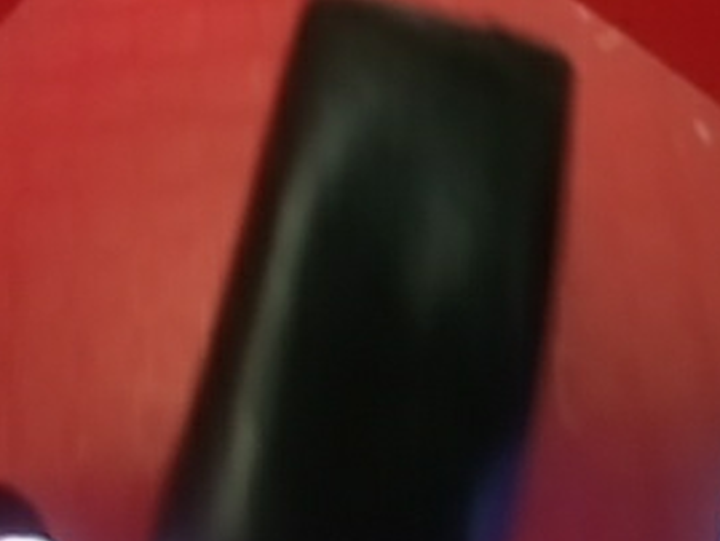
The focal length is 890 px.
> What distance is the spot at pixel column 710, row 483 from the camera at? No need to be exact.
0.10 metres
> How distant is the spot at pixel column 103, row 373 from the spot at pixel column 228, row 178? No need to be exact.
0.03 metres
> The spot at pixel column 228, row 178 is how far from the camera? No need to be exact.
0.11 metres
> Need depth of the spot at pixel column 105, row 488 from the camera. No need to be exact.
0.10 metres
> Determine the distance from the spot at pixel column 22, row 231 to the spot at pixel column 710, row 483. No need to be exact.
0.09 metres
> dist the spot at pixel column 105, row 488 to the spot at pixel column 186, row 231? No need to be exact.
0.03 metres
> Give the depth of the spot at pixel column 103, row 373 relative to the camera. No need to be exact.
0.11 metres
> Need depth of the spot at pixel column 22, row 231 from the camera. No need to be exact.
0.11 metres
